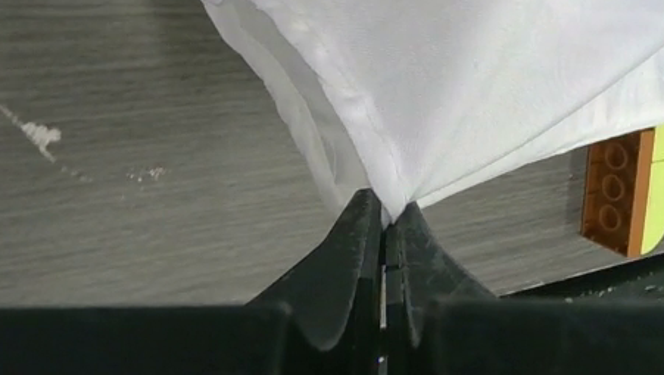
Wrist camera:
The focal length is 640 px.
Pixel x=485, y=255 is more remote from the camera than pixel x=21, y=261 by 8.3 centimeters.
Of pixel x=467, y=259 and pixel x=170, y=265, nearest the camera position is pixel x=170, y=265.
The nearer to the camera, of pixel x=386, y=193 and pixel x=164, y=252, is pixel x=386, y=193.
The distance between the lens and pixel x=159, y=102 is 22.4 centimeters.
